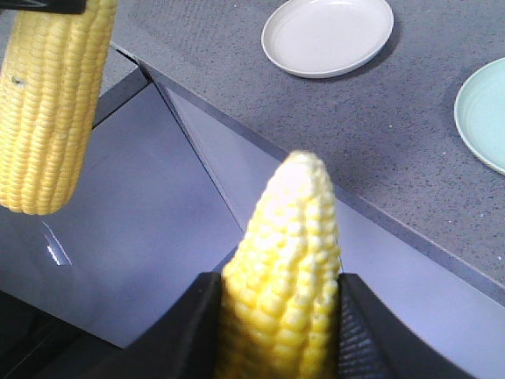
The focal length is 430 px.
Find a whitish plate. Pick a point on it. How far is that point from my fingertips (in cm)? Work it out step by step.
Where the fingertips would meet: pixel (280, 304), depth ≈ 12.0 cm
Whitish plate: pixel (327, 35), depth ≈ 66.8 cm
Forward = object depth - fingertip depth = 66.8 - 12.0 = 54.8 cm
Right of the fingertips ≈ 7.2 cm
Down from the fingertips ≈ -27.6 cm
Straight-line distance = √(forward² + right² + down²) = √(54.8² + 7.2² + (-27.6)²) = 61.8 cm
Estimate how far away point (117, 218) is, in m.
0.917
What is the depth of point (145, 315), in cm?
121.0
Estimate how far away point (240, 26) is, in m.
0.725
